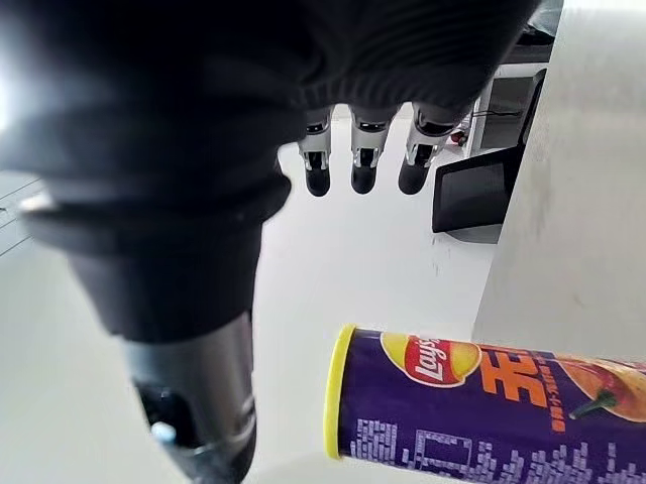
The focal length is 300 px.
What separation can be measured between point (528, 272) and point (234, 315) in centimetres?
58.8

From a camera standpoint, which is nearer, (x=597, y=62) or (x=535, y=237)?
(x=597, y=62)

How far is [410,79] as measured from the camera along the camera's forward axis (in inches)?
2.83

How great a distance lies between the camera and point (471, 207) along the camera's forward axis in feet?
3.37

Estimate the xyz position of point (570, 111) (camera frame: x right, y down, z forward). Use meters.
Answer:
(0.357, -0.199, 0.422)

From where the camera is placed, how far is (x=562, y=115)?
444mm

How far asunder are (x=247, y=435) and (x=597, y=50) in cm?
53.4

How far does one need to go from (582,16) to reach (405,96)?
52.6 cm

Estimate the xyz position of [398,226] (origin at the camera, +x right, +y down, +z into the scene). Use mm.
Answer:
(296, -98, 1088)

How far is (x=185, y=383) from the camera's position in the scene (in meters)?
0.07

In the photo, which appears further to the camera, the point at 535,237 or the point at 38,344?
the point at 38,344

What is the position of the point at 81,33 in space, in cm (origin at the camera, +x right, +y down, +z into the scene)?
(-3.0, -2.8, 3.8)

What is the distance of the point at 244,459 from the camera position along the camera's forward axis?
8.2 cm

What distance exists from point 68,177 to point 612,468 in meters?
0.18

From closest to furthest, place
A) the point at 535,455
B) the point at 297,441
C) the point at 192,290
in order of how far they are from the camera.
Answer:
the point at 192,290, the point at 535,455, the point at 297,441

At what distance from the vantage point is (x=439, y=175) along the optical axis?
115.4 cm

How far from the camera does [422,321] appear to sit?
842 millimetres

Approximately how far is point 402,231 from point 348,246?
197 millimetres

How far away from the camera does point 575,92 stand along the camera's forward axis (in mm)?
410

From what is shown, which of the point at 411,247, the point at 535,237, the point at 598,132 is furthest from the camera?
the point at 411,247

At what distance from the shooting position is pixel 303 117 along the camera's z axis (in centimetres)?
6.2

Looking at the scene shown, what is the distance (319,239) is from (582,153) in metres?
0.79

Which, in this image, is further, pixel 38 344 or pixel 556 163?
pixel 38 344
